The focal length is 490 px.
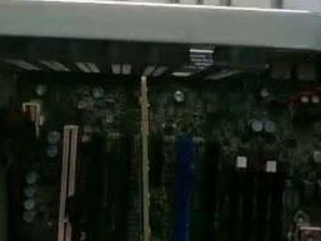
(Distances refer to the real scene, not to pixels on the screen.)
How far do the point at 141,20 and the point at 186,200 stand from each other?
0.182 metres

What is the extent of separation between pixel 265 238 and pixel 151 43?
211 mm

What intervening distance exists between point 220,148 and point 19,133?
0.478 feet

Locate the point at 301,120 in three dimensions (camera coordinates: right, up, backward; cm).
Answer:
(10.1, 0.0, -36.8)

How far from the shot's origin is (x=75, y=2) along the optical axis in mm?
205

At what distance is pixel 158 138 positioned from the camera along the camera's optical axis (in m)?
0.361

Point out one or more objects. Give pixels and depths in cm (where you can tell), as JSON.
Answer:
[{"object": "open computer case", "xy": [215, 21], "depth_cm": 21.0}, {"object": "ram", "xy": [146, 180]}, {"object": "motherboard", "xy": [265, 155], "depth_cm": 36.1}]

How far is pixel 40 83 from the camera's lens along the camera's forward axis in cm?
35.2

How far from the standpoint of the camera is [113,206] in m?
0.358

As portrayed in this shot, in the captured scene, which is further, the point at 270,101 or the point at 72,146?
the point at 270,101

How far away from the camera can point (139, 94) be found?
357mm

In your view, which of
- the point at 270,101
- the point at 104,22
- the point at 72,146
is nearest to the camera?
the point at 104,22

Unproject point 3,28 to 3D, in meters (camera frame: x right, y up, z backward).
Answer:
(-0.067, 0.039, -0.203)

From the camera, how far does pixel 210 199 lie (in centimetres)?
36.3

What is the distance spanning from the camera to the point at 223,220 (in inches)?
14.36

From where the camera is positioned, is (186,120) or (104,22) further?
(186,120)

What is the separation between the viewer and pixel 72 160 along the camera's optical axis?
34.2cm

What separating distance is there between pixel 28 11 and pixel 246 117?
0.672 ft
